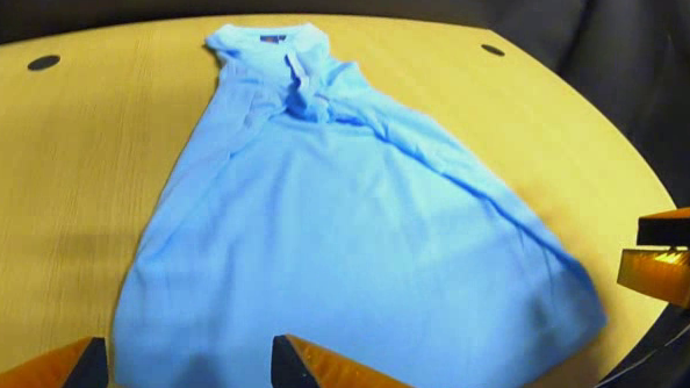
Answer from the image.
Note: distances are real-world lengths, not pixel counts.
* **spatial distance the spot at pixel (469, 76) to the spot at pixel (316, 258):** 17.9in
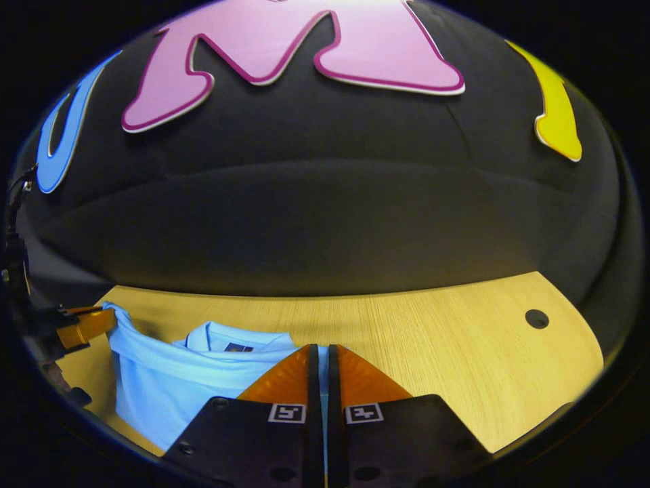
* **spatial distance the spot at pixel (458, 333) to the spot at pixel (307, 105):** 14.7in
